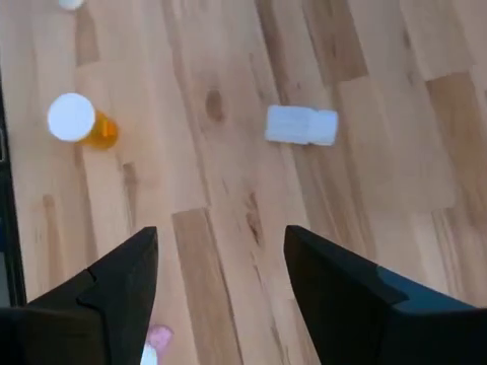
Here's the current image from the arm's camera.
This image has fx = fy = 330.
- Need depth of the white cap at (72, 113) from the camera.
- ~30.2 cm
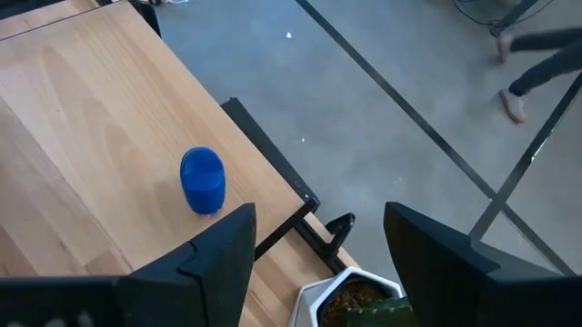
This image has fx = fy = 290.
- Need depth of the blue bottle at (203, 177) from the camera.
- ~27.2 cm
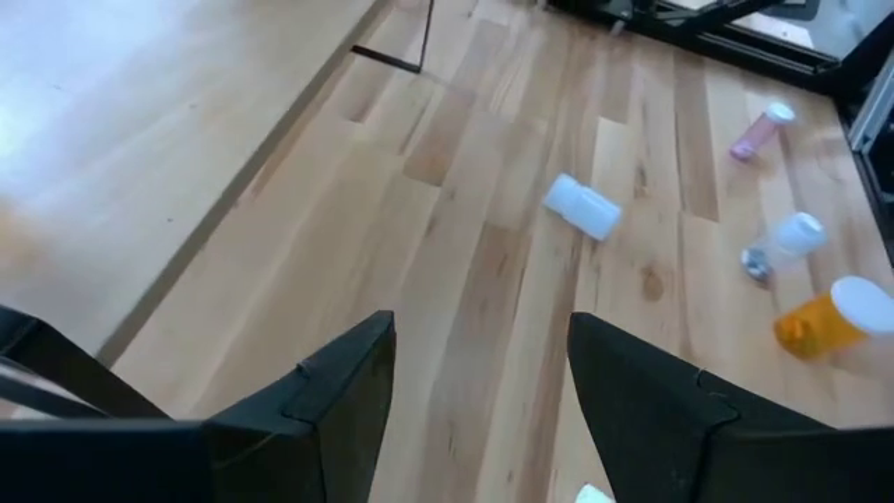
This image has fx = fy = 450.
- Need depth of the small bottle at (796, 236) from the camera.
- ~36.8 cm
